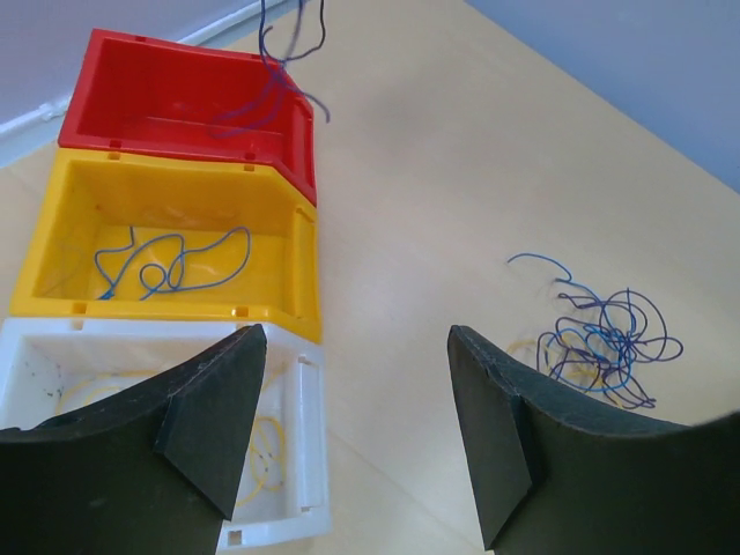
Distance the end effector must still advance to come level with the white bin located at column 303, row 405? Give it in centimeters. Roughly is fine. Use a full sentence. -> To be level with the white bin located at column 303, row 405, the gripper must still advance 4 cm.
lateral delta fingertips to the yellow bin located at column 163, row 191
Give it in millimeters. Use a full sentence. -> Laterally, the yellow bin located at column 163, row 191 lies away from the gripper tips by 144 mm left.
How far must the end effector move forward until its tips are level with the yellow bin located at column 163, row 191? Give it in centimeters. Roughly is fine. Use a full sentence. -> The yellow bin located at column 163, row 191 lies ahead of the gripper tips, along the gripper axis, by 17 cm.
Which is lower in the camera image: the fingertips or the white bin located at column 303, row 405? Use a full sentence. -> The white bin located at column 303, row 405 is lower in the camera image.
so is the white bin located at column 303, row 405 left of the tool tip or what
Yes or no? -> Yes
